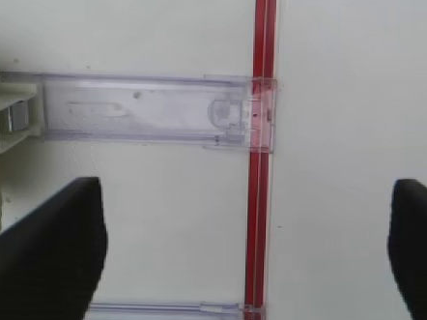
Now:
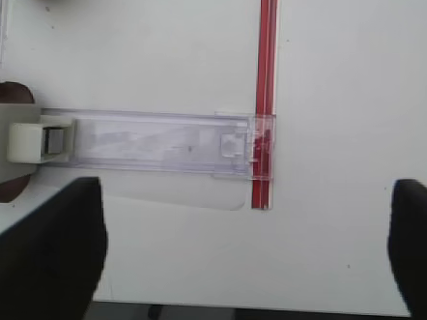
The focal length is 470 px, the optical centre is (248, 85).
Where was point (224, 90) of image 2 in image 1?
[208, 282]
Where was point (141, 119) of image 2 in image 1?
[120, 310]
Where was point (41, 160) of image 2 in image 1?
out of view
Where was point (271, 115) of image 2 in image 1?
[260, 307]
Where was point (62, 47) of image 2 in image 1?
hidden
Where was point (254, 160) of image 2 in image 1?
out of view
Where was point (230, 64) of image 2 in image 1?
[214, 256]
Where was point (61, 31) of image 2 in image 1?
hidden
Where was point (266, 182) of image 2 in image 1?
out of view
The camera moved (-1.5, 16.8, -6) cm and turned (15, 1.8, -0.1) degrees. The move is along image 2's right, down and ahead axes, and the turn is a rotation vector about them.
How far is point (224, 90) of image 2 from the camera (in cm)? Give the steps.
Match in image 1: (208, 282)
Lens distortion: small
Corrected for the turn = (208, 282) rotated by (-15, -1.8, 0.1) degrees = (185, 450)
Disparity in y = 450 − 90 = 360 px
Pixels from centre = 450 − 85 = 365 px
Depth = (focal length × move down − pixels from centre × move ahead) ÷ disparity = (470 × 16.8 − 365 × (-6)) ÷ 360 = (7896 − (-2190)) ÷ 360 = 10086 ÷ 360 = 28.0 cm
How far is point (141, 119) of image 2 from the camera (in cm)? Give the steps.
Match in image 1: (120, 310)
Lens distortion: small
Corrected for the turn = (120, 310) rotated by (-15, -1.8, 0.1) degrees = (77, 491)
Disparity in y = 491 − 119 = 372 px
Pixels from centre = 491 − 85 = 406 px
Depth = (focal length × move down − pixels from centre × move ahead) ÷ disparity = (470 × 16.8 − 406 × (-6)) ÷ 372 = (7896 − (-2436)) ÷ 372 = 10332 ÷ 372 = 27.8 cm
